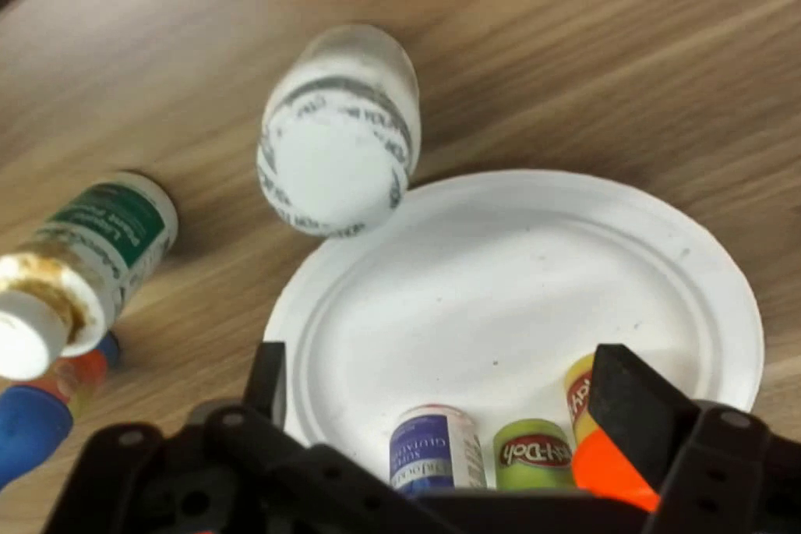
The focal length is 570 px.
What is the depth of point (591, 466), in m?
0.232
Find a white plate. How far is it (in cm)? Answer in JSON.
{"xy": [526, 266], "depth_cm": 24.5}
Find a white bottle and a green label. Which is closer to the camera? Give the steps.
White bottle: pixel (61, 285), depth ≈ 18.3 cm
Green label: pixel (110, 209), depth ≈ 21.4 cm
Comparison: 18.3 < 21.4
Answer: white bottle
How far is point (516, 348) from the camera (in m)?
0.270
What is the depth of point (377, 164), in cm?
14.3
